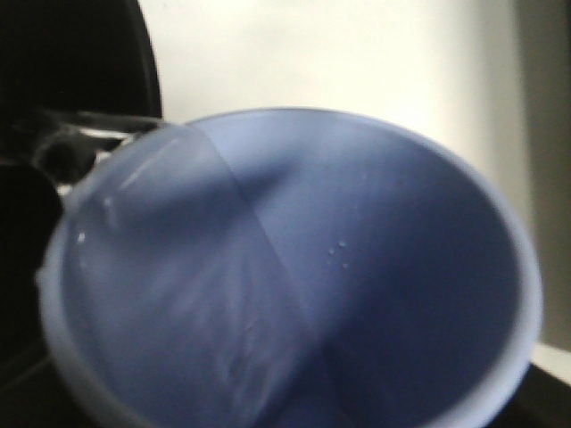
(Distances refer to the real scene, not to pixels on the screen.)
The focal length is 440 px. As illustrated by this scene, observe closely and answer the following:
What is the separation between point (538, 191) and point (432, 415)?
0.869 ft

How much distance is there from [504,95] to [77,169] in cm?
28.0

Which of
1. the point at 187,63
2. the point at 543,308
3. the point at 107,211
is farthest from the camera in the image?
the point at 187,63

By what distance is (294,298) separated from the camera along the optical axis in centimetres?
13.4

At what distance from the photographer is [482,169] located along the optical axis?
0.32 m

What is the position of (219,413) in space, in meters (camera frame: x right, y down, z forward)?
(-0.019, 0.056, 0.118)

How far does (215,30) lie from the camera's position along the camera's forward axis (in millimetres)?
363

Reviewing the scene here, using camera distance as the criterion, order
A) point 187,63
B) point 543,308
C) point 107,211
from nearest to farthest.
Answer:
point 107,211 < point 543,308 < point 187,63

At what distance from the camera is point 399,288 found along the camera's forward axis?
0.372 feet

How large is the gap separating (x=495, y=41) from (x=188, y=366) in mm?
289

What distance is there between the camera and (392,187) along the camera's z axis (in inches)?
4.31

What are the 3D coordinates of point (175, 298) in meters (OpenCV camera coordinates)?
(-0.028, 0.023, 0.108)

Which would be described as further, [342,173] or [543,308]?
[543,308]

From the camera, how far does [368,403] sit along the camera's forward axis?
126mm

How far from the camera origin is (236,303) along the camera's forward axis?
0.12m

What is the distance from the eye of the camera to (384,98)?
0.33 m

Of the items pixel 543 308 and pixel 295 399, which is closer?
pixel 295 399

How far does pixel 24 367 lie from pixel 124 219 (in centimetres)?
3.4

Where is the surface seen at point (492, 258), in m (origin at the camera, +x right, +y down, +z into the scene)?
(0.039, 0.010, 0.084)

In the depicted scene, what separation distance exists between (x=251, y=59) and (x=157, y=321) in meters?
0.29

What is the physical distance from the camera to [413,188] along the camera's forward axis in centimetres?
10.5

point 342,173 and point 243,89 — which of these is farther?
point 243,89

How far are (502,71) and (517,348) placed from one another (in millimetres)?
282
